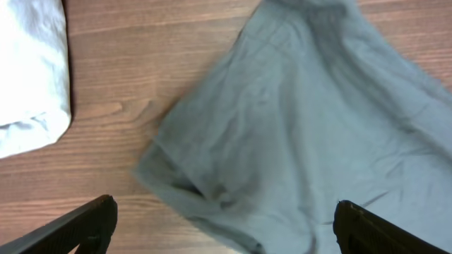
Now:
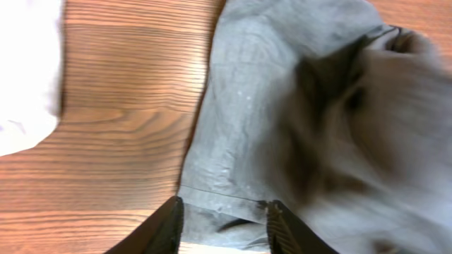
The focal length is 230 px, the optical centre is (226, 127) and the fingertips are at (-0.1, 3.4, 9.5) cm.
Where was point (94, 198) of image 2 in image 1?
[106, 185]
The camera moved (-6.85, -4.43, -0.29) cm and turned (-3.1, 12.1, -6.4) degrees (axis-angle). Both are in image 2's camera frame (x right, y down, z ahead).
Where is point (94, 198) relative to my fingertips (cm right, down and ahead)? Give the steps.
Same point in image 1: (106, 185)
Lens distortion: small
Without the rotation = (106, 185) rotated by (3.1, -12.1, 6.4) degrees = (31, 161)
Shift in x = 31 - 94 = -63 px
Pixels from centre = 31 - 226 = -195 px
Depth = (focal length * move right - pixels from centre * move ahead) / shift = (230 * (-6.85) - (-195) * (-0.29)) / (-63) = (-1575.5 - 56.55) / (-63) = -1632.05 / (-63) = 25.9 cm
Right of the camera ≈ -15.1 cm
Down from the camera ≈ 8.1 cm
Offset = (right, down, depth) - fingertips = (-15.1, 8.1, 25.9) - (-0.1, 3.4, 9.5) = (-15.0, 4.7, 16.4) cm
Between the fingers? no
